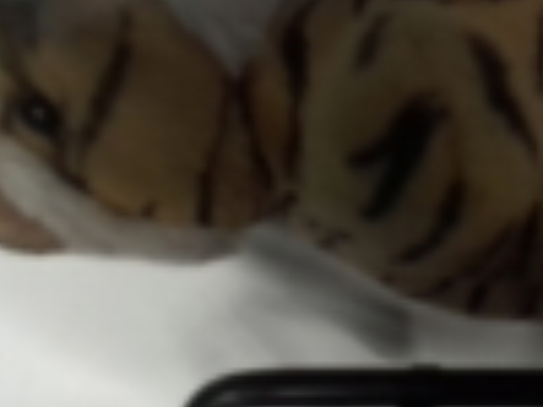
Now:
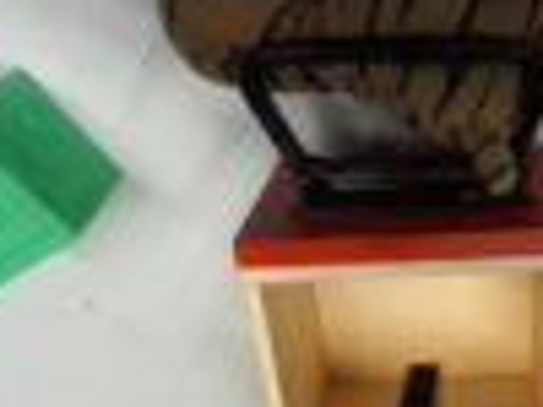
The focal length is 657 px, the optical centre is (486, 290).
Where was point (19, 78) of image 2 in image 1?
out of view
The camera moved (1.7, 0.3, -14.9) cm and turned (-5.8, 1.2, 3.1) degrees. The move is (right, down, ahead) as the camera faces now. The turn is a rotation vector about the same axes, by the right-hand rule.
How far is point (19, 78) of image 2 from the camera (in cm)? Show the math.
Same point in image 1: out of view, so can't triangulate
Depth ≈ 25.6 cm
